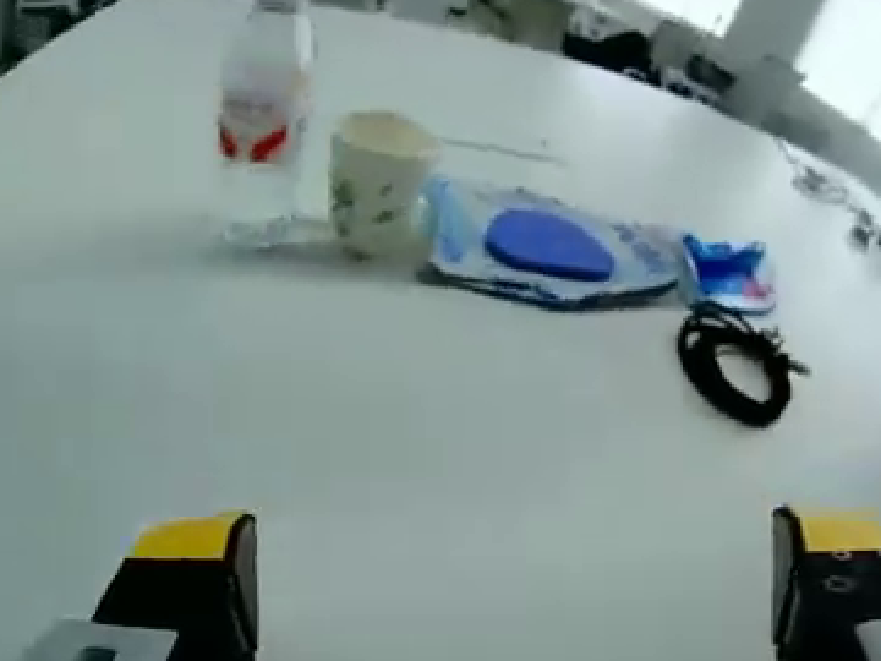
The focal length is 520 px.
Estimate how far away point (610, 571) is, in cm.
22.2
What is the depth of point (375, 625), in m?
0.17
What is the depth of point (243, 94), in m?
0.24
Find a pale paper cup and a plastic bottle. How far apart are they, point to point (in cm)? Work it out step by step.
Pale paper cup: pixel (385, 153), depth ≈ 29.1 cm
Plastic bottle: pixel (265, 74), depth ≈ 24.0 cm
Gap across the image ≈ 6.8 cm
Depth gap = 29.1 - 24.0 = 5.1 cm
Straight-line distance = sqrt(gap across the image^2 + depth gap^2) = sqrt(6.8^2 + 5.1^2) = 8.5 cm
